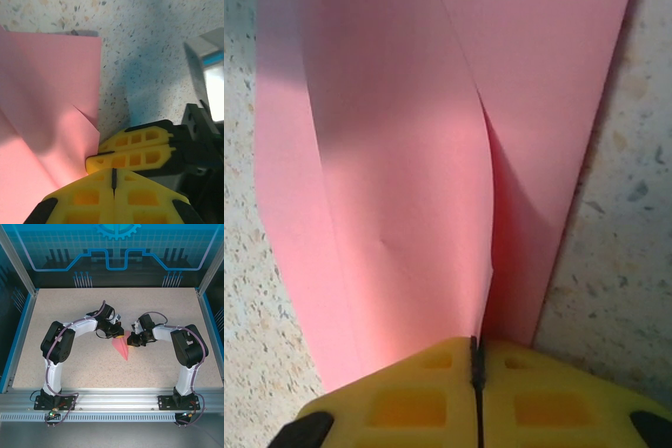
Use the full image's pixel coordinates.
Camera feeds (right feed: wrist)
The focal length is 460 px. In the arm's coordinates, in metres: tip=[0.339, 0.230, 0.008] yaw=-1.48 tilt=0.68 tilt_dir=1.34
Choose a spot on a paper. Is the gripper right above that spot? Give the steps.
Paper: at (413, 140)
Going straight down, the gripper lands at: (485, 358)
Gap right in the picture ≈ -0.016 m
Gap up in the picture ≈ 0.044 m
Picture right, in the arm's axes = (cos(yaw), sin(yaw)) = (cos(-1.48), sin(-1.48)) = (0.091, -0.996)
Picture up, in the arm's axes = (-sin(yaw), cos(yaw)) = (0.996, 0.091)
Move = gap right × picture right + gap up × picture up = -0.016 × (0.091, -0.996) + 0.044 × (0.996, 0.091) = (0.042, 0.020) m
Goal = tip + move = (0.339, 0.230) + (0.042, 0.020) = (0.381, 0.250) m
Length of the move = √(0.042² + 0.020²) = 0.047 m
Lined up (within 0.02 m)? 0.047 ≥ 0.02, so no
